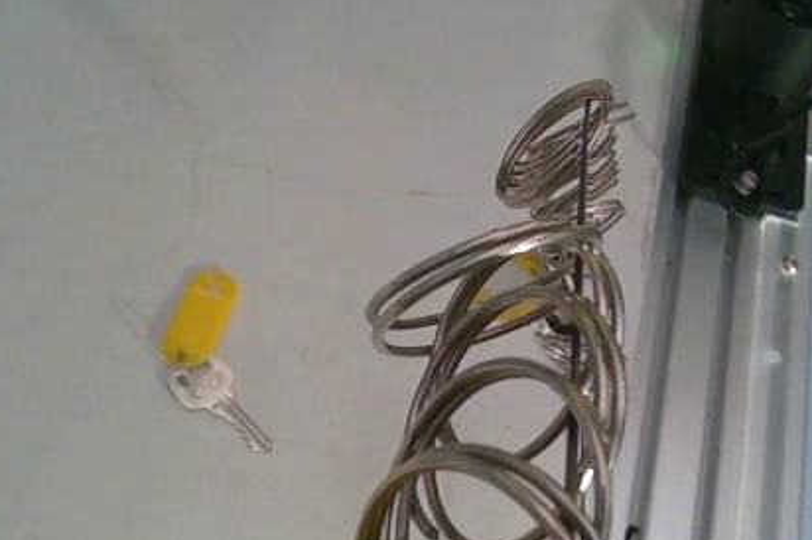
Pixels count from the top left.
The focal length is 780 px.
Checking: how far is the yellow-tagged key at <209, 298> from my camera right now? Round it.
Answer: 34 cm
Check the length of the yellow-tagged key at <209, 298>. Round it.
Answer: 5 cm
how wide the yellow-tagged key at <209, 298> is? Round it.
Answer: 2 cm
